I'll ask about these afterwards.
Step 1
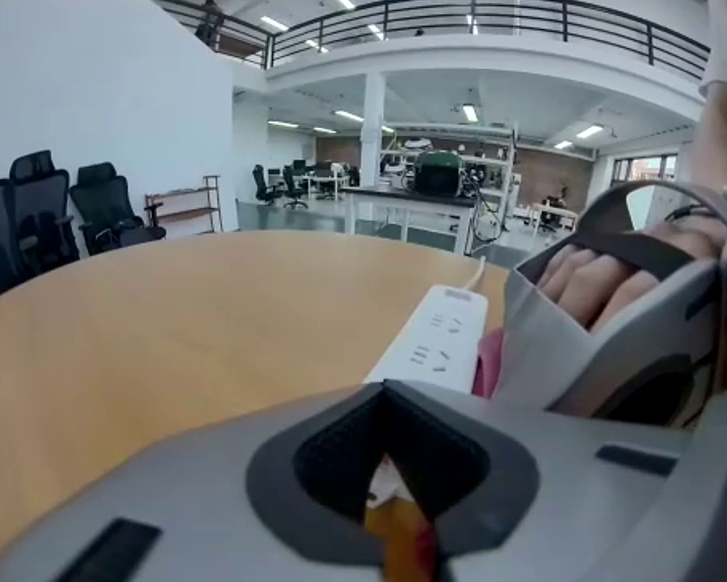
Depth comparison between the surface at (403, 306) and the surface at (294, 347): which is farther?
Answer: The surface at (403, 306)
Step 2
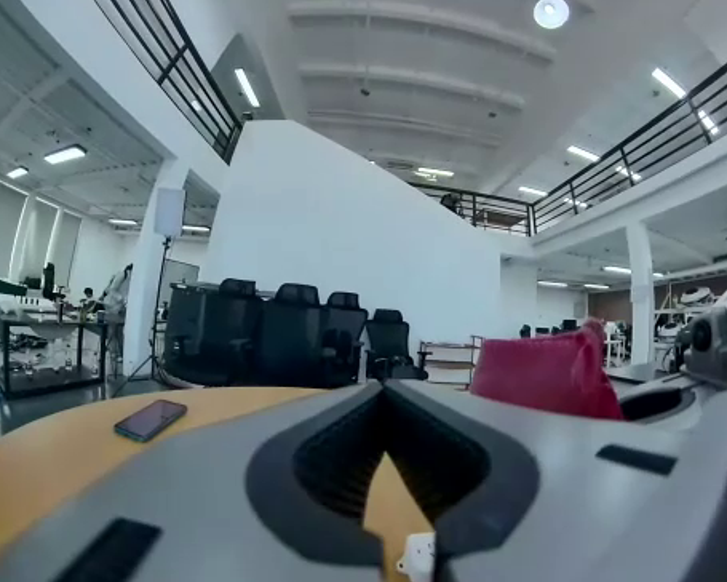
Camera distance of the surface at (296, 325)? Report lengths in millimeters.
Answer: 1856 millimetres
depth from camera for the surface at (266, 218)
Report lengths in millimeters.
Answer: 3103 millimetres
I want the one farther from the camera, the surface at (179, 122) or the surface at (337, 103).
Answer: The surface at (337, 103)
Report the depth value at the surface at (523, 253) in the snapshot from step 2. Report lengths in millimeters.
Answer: 4936 millimetres
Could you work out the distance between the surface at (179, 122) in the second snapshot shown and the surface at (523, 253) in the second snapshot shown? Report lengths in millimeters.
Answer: 6700 millimetres
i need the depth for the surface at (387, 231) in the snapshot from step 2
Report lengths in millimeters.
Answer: 3138 millimetres
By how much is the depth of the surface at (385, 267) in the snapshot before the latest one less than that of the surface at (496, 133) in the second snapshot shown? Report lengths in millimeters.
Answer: 5644 millimetres
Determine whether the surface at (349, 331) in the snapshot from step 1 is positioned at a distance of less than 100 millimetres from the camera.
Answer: No
